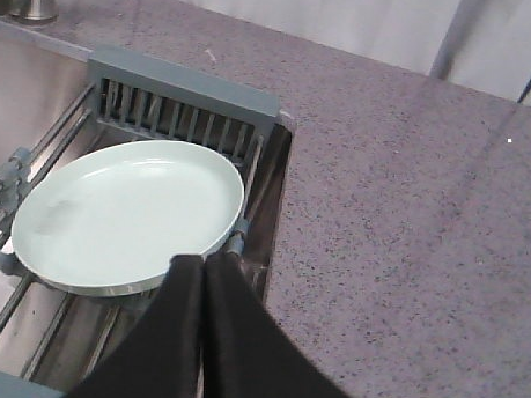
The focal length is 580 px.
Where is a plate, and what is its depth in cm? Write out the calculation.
Position in the image: (100, 229)
Opposite edges: (25, 265), (233, 167)
Apparent span = sqrt((233 - 25)**2 + (265 - 167)**2) = 230 px
True span ~ 17.7 cm
Distance from the camera = focal length * true span / apparent span = 580 * 17.7 / 230 = 44.6 cm
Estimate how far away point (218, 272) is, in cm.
10.6
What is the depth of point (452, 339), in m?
0.371
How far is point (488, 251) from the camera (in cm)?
44.8
